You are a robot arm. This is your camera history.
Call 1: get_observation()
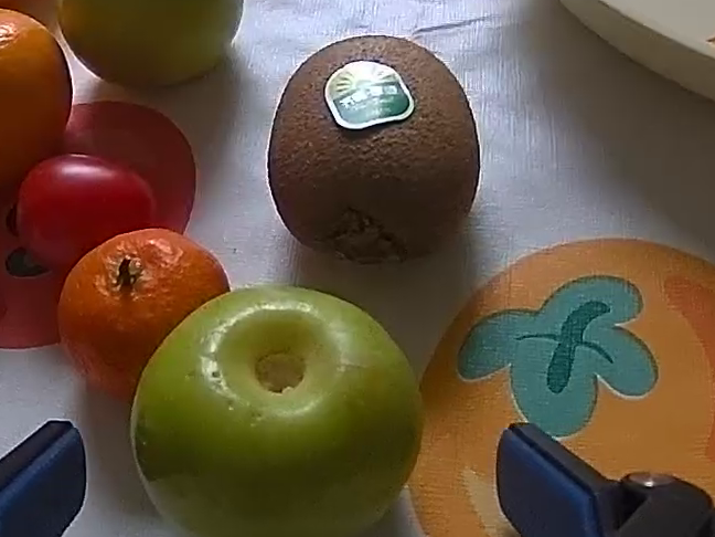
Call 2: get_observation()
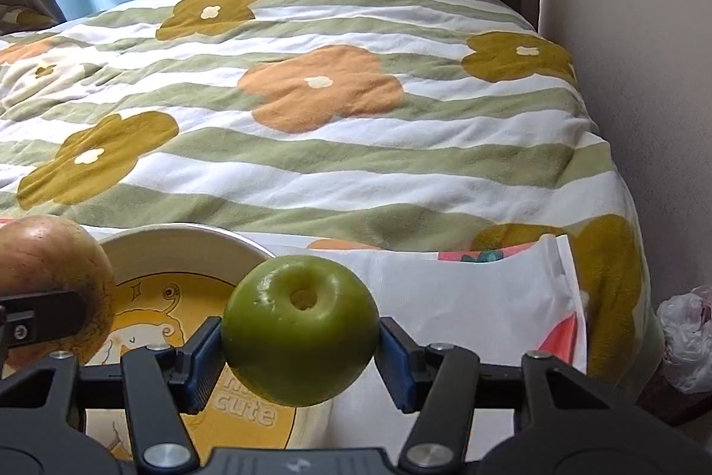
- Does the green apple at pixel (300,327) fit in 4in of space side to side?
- yes
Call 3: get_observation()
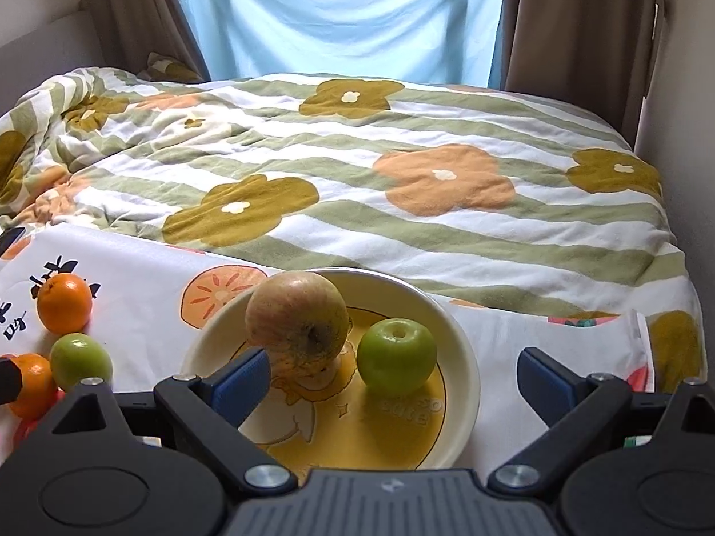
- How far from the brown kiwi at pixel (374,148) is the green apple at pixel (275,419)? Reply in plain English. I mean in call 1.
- In the real scene, the green apple at pixel (275,419) and the brown kiwi at pixel (374,148) are separated by 3.0in, point to point.
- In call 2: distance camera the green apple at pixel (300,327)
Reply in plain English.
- The estimated depth of the green apple at pixel (300,327) from the camera is 4.5in.
